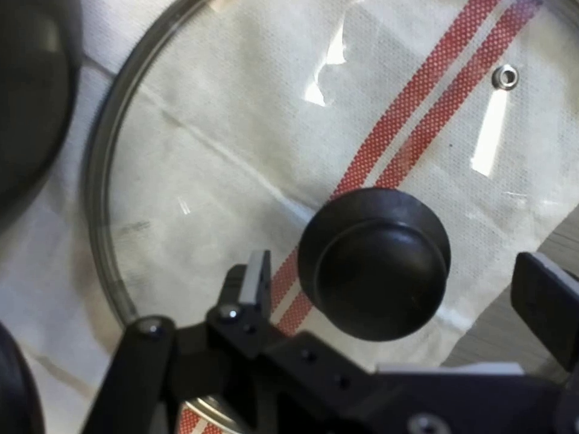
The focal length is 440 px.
How far back from the lens is the spot at pixel (177, 222) (inches)?
8.4 inches

How far back from the lens is the lid at (203, 174) (inches)?
8.1 inches

How far back from the lens is the spot at pixel (454, 347) (inches)?
8.6 inches

How far back from the lens is the spot at pixel (8, 304) (inches)?
9.2 inches

How far back from the lens is the spot at pixel (289, 349) (inches)?
3.8 inches

How far back from the lens is the spot at pixel (102, 126) (inches)?
7.9 inches

